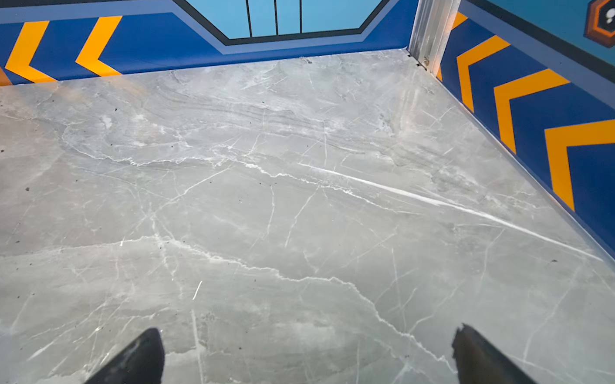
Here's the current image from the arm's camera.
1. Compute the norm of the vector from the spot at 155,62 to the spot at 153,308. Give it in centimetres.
approximately 34.4 centimetres
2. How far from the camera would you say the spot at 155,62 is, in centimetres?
approximately 40.4 centimetres
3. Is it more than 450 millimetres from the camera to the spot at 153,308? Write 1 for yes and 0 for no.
0
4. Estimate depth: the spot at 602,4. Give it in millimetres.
approximately 234 millimetres
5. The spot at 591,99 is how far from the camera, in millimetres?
approximately 255 millimetres
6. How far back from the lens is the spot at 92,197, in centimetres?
approximately 24.0 centimetres
